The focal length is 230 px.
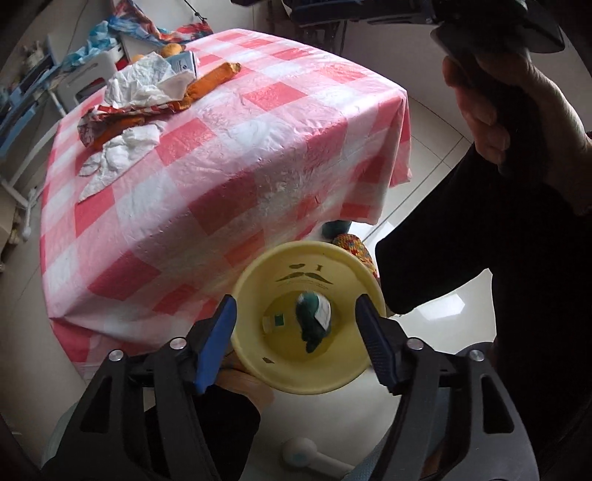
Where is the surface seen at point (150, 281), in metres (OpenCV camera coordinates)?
(-0.133, 0.037, 0.178)

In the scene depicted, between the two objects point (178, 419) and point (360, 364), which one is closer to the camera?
point (178, 419)

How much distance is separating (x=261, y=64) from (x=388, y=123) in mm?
206

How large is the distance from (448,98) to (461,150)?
0.932 ft

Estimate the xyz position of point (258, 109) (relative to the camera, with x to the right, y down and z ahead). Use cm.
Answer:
(-3.7, -13.4, 20.4)

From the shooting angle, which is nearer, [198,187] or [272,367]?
[198,187]

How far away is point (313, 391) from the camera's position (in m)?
0.244

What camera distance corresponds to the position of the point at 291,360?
44.8cm

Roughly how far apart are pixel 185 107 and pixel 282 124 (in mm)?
127

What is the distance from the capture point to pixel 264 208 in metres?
0.228

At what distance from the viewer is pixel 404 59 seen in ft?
2.740

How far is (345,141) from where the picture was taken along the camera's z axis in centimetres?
22.7

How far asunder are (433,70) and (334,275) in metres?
1.177

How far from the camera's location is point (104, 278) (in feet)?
0.431

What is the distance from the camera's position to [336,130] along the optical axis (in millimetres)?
202

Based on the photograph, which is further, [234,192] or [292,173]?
[292,173]

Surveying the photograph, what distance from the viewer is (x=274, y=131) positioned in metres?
0.187

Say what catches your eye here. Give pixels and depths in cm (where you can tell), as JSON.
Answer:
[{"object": "table", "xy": [259, 155], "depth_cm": 17.5}, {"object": "clear plastic bottle", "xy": [273, 320]}, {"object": "yellow bucket", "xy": [302, 318]}]
